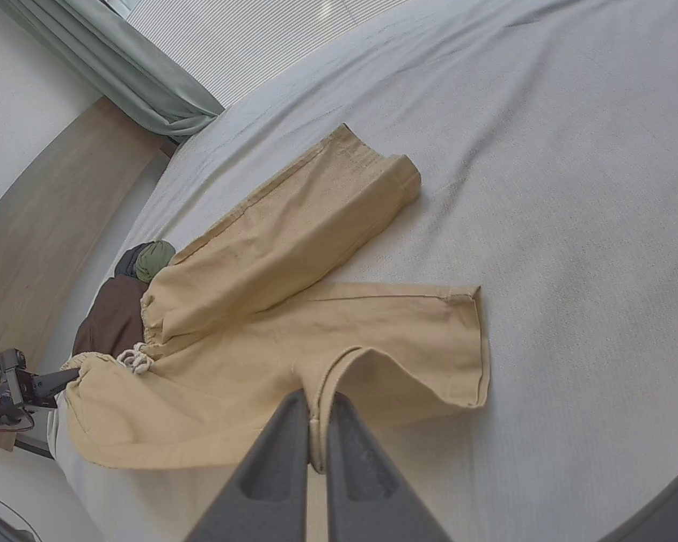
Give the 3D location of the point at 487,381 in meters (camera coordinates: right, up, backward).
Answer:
(0.094, -0.070, -0.160)

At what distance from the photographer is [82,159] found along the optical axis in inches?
31.19

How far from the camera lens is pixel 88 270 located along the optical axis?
800 mm

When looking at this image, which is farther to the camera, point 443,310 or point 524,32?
point 524,32

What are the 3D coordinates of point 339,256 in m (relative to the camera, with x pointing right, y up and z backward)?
(0.000, 0.014, -0.267)

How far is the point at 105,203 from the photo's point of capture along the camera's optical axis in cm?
86.9

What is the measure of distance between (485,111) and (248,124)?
0.681 metres

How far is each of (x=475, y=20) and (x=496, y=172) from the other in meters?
0.443

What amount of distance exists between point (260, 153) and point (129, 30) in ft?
3.452

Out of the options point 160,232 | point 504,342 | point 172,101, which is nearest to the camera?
point 504,342

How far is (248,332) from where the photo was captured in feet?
0.901

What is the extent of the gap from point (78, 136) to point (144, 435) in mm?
1272

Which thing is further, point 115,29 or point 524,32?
point 115,29

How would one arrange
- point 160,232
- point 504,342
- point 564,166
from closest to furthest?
point 504,342 → point 564,166 → point 160,232

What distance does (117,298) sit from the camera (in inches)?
19.22

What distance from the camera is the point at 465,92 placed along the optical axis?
301 mm

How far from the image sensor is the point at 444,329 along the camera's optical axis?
0.608 feet

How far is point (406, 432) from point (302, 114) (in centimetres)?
57.8

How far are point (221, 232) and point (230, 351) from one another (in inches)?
8.71

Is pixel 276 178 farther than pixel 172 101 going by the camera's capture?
No

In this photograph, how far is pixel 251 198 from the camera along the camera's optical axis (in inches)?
16.43

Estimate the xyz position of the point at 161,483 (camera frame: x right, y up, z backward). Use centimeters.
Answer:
(-19.2, -24.5, -23.4)

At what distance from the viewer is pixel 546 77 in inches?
9.47
